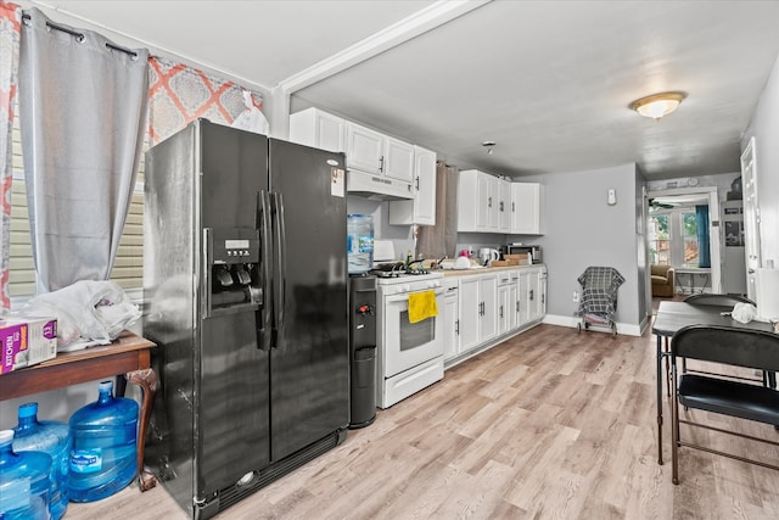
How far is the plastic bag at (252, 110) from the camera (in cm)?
222.7
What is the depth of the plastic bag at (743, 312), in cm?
206.4
